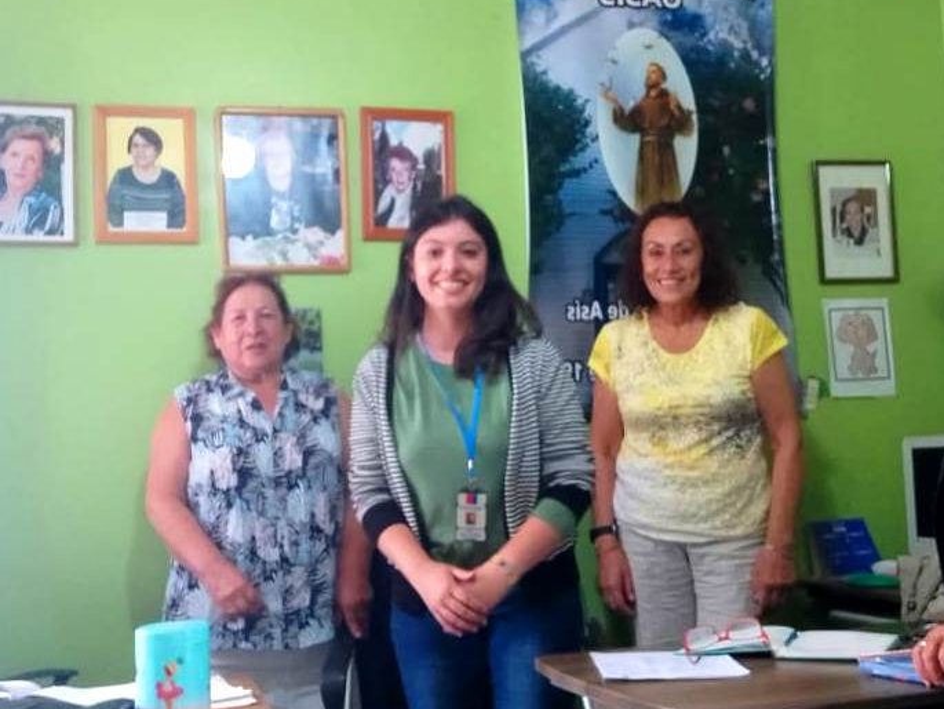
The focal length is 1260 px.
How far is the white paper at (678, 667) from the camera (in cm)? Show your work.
Endpoints: (594, 665), (744, 665)
True size: about 24.7 cm
Size in the image = 744 - 594 = 150 px
Distance = focal length * true size / size in the image = 1260 * 24.7 / 150 = 207.5 cm
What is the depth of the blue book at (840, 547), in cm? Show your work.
Endpoints: (812, 549), (878, 549)
True size: about 18.1 cm
Size in the image = 878 - 812 = 66 px
Distance = focal length * true size / size in the image = 1260 * 18.1 / 66 = 345.5 cm
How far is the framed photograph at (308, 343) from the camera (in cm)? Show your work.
Endpoints: (306, 307), (306, 369)
True size: about 15.4 cm
Size in the image = 369 - 307 = 62 px
Distance = focal length * true size / size in the image = 1260 * 15.4 / 62 = 313.0 cm
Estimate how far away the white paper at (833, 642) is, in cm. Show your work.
Endpoints: (771, 643), (893, 648)
True size: about 21.7 cm
Size in the image = sqrt((893 - 771)^2 + (648 - 643)^2) = 122 px
Distance = focal length * true size / size in the image = 1260 * 21.7 / 122 = 224.1 cm
